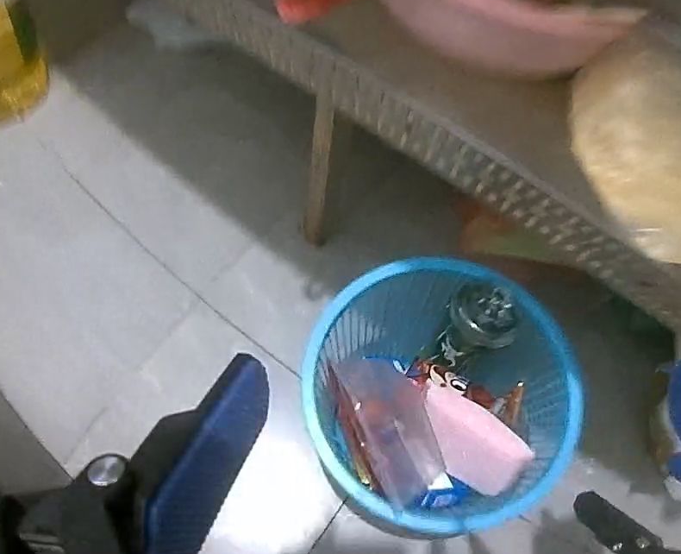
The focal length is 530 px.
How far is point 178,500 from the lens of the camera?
80 mm

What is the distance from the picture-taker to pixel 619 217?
1.154 ft

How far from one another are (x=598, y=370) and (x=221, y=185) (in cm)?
61.3

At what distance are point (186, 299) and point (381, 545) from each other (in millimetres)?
393

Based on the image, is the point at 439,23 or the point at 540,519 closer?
the point at 439,23

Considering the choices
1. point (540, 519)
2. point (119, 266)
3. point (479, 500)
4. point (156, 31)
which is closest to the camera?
point (479, 500)

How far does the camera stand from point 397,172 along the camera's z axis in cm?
80.6

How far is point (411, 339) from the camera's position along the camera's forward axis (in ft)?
1.940

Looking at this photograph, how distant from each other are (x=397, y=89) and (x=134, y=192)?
510 mm

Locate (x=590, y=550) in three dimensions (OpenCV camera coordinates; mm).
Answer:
(303, 372, 574)

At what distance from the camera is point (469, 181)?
409 mm

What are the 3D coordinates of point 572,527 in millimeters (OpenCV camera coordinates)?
(282, 338, 589)

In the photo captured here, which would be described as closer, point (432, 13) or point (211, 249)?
point (432, 13)

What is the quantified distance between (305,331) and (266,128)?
13.48 inches

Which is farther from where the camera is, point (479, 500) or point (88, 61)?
point (88, 61)

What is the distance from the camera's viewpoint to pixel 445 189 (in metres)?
0.799

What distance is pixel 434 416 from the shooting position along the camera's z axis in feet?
1.442

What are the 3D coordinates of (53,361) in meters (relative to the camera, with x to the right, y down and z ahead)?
(-0.392, 0.119, 0.632)

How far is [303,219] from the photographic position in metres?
0.756

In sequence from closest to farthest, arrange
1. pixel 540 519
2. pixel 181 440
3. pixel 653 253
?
pixel 181 440
pixel 653 253
pixel 540 519

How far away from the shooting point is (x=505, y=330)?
468 mm

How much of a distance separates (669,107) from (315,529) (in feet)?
1.856

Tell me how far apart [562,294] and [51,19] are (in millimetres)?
975
